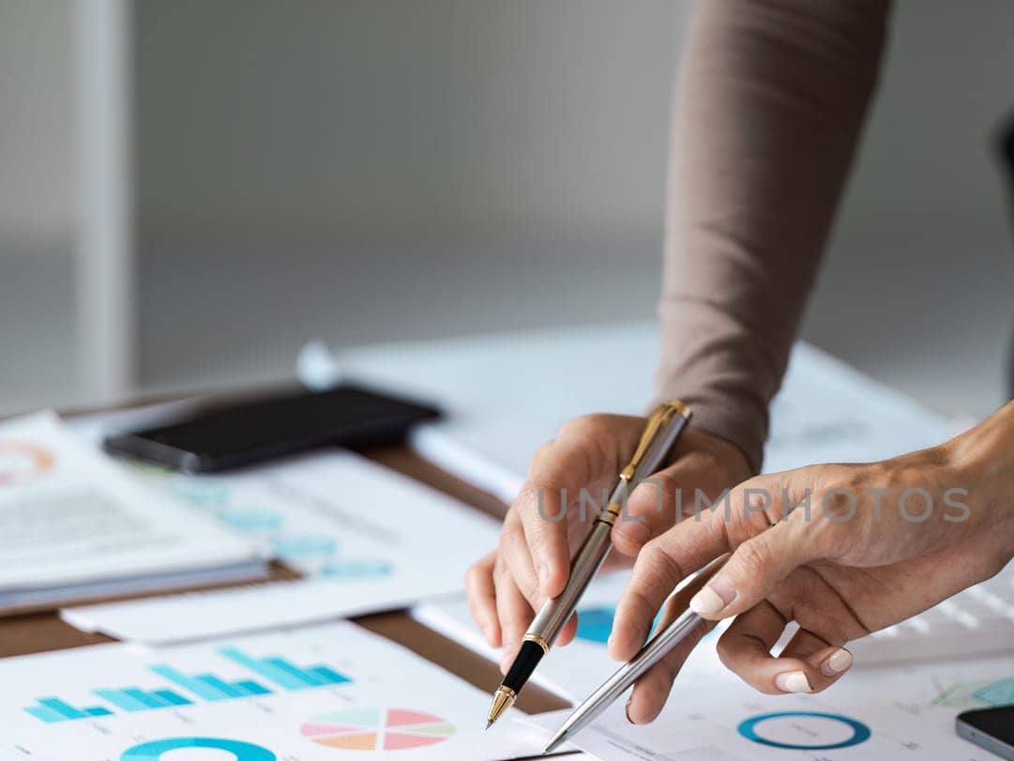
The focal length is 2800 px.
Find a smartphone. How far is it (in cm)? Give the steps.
Position in the image: (272, 428)
Opposite edges: (110, 452), (437, 410)
Span in pixels = √((437 - 110)² + (452 - 410)²) = 330 px
Actual span ≈ 14.6 cm
Depth = focal length × actual span / span in pixels = 2800 × 14.6 / 330 = 123.9 cm
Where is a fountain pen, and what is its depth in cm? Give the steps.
Position in the image: (590, 553)
Opposite edges: (485, 727), (680, 403)
Span in pixels = √((680 - 485)² + (727 - 403)²) = 378 px
Actual span ≈ 13.0 cm
Depth = focal length × actual span / span in pixels = 2800 × 13.0 / 378 = 96.3 cm
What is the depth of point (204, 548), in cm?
109.2
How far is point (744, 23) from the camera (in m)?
1.133
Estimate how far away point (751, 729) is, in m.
0.958
